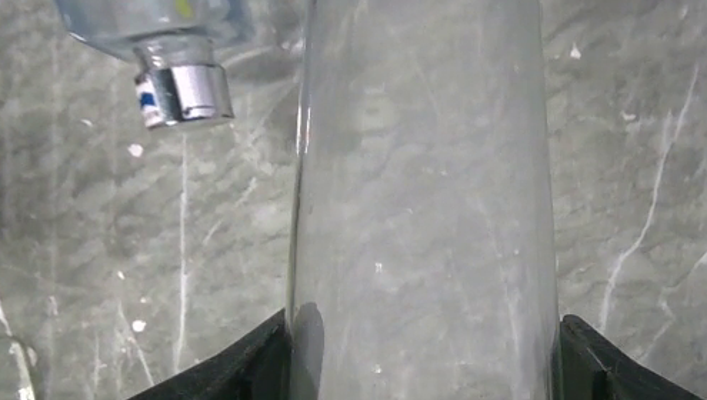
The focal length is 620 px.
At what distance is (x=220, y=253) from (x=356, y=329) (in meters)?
0.222

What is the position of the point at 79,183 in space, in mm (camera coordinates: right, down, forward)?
(-142, -7, 356)

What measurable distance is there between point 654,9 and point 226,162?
212 mm

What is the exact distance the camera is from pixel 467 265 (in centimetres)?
12.2

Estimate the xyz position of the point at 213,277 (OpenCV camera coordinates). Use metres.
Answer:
(-0.071, 0.041, 0.337)

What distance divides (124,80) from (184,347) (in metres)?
0.141

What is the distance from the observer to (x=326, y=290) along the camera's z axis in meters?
0.127

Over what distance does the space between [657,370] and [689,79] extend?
0.437 ft

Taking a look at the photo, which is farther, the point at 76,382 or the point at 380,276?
the point at 76,382

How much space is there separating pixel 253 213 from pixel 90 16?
113 mm

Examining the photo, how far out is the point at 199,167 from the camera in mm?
331

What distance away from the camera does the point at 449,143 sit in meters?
0.131

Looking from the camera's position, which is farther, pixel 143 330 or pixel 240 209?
pixel 143 330

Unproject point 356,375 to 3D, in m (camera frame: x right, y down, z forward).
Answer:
(0.001, 0.034, 0.119)

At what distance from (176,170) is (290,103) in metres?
0.072

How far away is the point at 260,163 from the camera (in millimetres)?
320

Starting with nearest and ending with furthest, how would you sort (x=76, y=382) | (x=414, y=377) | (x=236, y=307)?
(x=414, y=377) → (x=236, y=307) → (x=76, y=382)

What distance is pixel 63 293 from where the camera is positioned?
0.370 m

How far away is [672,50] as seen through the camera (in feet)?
0.820

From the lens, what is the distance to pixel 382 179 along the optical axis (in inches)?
5.13

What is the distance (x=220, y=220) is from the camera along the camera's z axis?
0.331 meters

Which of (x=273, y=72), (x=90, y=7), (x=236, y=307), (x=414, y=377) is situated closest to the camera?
(x=414, y=377)

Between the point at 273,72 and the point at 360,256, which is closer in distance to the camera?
the point at 360,256
